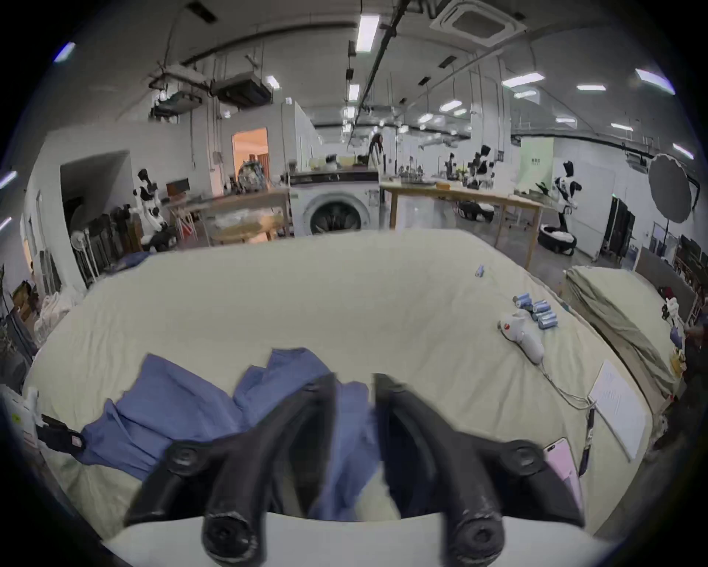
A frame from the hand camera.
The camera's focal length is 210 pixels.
(1) Would you say the spot at (408, 126) sits under 3 m away from the camera?
[A] No
[B] Yes
Solution: [A]
(2) The spot at (337, 139) closer than 3 m to the lens?
[A] No
[B] Yes
Solution: [A]
(3) Depth reading at the spot at (284, 364)?
[A] 0.30 m
[B] 0.15 m
Solution: [A]
(4) Tell me the distance from the camera to the spot at (527, 237).
[A] 5.62 m
[B] 2.96 m
Solution: [B]
(5) i need the depth for the spot at (214, 185)
[A] 19.43 m
[B] 9.47 m
[C] 4.62 m
[D] 2.25 m
Solution: [C]
(6) The spot at (284, 364) and the spot at (337, 139): distance?
[A] 4.35 m
[B] 8.37 m
[C] 16.13 m
[D] 2.26 m
Solution: [B]
